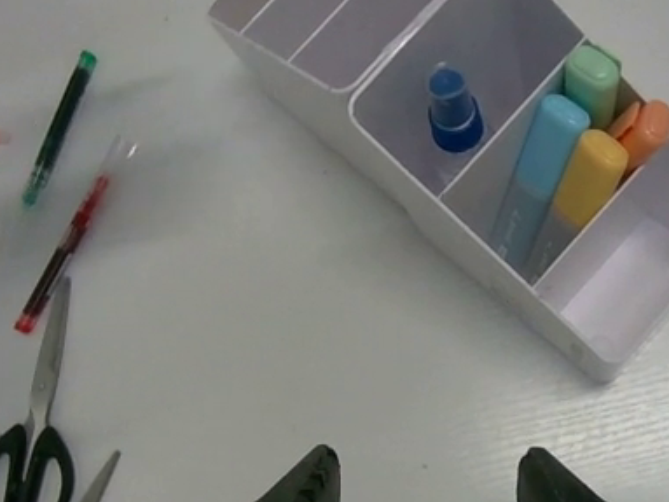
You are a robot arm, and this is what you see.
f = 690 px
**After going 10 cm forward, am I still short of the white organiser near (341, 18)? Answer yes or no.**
Yes

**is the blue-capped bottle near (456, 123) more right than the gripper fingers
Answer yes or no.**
Yes

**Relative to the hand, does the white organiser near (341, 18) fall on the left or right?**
left

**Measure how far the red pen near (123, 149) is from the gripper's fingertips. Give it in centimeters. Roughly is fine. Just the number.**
39

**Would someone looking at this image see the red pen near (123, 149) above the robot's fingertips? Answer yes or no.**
Yes

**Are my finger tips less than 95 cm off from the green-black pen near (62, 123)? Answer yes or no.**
Yes

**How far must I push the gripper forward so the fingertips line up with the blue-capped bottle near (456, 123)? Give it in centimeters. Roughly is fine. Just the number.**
18

